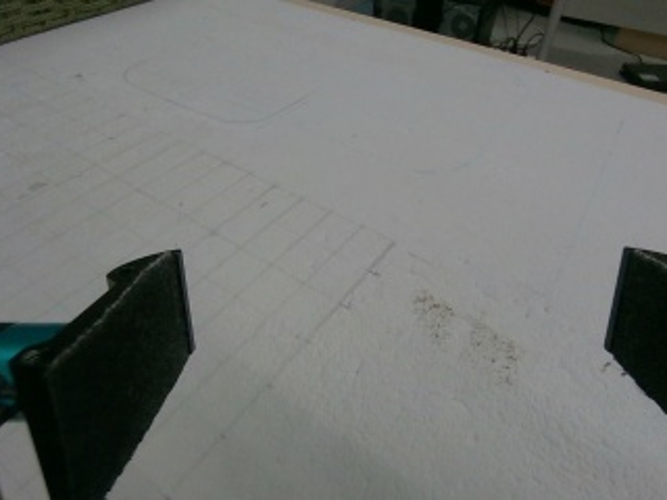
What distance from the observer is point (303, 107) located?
1.067 ft

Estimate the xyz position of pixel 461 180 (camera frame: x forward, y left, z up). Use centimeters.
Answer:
(26.5, -7.6, 4.1)

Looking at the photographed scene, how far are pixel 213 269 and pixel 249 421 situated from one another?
3.06 inches

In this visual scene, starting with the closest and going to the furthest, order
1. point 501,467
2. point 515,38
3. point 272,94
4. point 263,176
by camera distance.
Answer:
point 501,467 < point 263,176 < point 272,94 < point 515,38

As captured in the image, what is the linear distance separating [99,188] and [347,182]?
0.454ft

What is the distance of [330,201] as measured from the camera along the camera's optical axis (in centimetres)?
25.0

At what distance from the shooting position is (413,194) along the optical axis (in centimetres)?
25.5

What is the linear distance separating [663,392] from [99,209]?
25.0cm

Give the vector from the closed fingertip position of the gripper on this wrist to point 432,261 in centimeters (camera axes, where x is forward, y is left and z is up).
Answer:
(10.6, -3.5, 0.1)

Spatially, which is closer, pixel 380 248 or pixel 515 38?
pixel 380 248

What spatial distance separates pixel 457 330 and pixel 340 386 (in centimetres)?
5.6

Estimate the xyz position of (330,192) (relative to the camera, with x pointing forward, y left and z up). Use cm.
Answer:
(25.5, 0.2, 3.2)

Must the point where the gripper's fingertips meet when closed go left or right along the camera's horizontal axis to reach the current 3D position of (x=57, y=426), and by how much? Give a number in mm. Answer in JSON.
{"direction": "left", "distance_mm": 47}

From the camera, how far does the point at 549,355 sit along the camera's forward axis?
18.1 cm

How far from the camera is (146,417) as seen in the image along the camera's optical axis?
0.077 m

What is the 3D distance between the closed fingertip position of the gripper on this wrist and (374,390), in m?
0.074

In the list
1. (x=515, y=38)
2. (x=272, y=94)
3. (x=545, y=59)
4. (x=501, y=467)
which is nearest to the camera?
(x=501, y=467)

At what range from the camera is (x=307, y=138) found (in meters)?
0.295

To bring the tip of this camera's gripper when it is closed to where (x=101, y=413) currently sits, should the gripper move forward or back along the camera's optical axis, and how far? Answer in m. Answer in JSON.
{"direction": "back", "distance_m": 0.047}

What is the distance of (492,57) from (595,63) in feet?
6.655

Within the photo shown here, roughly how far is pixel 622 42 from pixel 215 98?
246.7 cm

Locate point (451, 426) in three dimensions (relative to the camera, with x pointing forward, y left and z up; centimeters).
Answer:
(16.0, -4.2, -6.3)

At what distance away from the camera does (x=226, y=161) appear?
10.86 inches

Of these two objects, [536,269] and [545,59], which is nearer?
[536,269]

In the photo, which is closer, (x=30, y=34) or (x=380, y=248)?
(x=380, y=248)

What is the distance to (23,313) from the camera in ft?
0.638

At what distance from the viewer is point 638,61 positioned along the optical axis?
200.5 cm
